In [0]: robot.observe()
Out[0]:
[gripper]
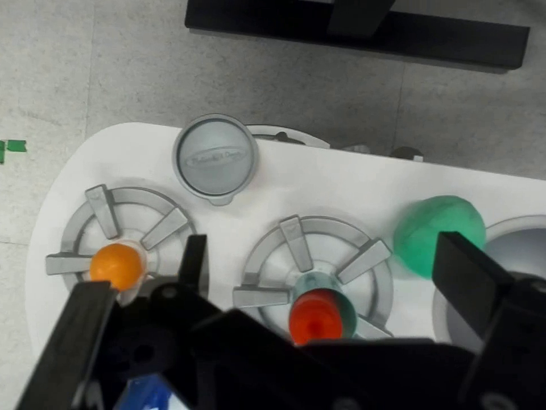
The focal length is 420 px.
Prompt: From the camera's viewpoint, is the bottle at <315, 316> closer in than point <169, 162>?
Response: yes

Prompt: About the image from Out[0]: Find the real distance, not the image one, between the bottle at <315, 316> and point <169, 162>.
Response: approx. 197 millimeters

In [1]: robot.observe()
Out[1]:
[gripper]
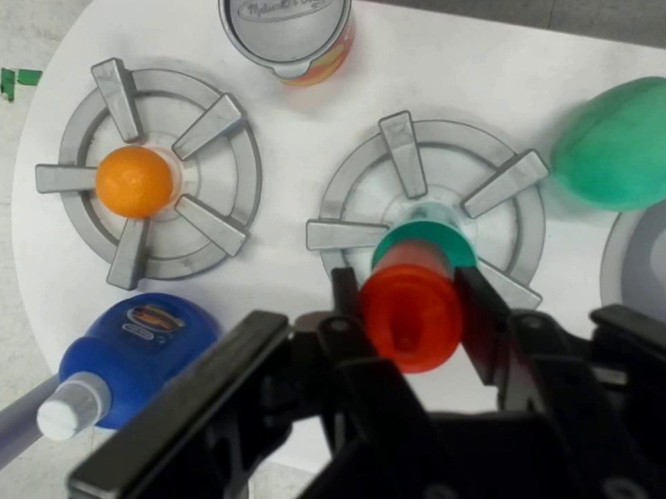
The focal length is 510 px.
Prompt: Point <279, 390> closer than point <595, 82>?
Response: yes

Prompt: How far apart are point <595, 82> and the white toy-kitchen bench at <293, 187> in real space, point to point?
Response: approx. 188 millimeters

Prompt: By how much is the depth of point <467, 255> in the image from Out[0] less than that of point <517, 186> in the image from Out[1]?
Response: 144 millimeters

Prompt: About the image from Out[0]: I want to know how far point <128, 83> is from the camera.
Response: approx. 860 millimeters

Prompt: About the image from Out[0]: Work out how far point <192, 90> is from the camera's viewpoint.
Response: approx. 859 millimeters

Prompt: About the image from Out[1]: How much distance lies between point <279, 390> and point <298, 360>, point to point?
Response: approx. 9 millimeters

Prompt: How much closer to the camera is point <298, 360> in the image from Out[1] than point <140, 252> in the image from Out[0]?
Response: 258 millimeters

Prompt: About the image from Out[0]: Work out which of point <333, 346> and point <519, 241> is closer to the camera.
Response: point <333, 346>

